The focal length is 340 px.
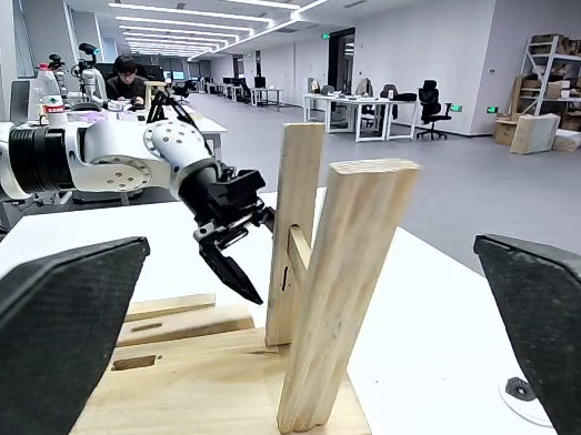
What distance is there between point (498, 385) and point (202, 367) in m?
0.290

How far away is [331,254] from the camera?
16.5cm

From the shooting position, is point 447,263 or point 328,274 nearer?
point 328,274

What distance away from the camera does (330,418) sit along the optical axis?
26.2 cm

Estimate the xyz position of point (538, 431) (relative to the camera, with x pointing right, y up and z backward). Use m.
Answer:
(0.215, -0.186, -0.276)

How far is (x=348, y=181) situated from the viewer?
14.3cm

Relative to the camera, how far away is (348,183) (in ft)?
0.471

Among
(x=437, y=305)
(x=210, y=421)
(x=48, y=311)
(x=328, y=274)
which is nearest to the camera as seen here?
(x=48, y=311)

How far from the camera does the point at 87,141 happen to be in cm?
32.8

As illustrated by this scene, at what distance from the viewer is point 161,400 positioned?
285 millimetres

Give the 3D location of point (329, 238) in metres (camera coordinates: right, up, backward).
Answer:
(0.019, -0.010, -0.160)

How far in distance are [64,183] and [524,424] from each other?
1.566ft

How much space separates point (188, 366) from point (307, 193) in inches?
7.80

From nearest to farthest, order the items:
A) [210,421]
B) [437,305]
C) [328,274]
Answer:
[328,274], [210,421], [437,305]

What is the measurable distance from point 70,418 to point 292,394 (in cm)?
18.6

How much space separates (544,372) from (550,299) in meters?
0.015

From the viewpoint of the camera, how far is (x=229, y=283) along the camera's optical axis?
0.331 meters

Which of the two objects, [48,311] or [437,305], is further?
[437,305]

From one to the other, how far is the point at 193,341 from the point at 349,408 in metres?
0.170

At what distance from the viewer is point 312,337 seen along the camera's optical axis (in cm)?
19.6

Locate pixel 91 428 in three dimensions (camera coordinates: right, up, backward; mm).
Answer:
(-152, -162, -260)

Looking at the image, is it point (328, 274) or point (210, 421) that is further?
point (210, 421)

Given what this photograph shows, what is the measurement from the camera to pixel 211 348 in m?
0.339
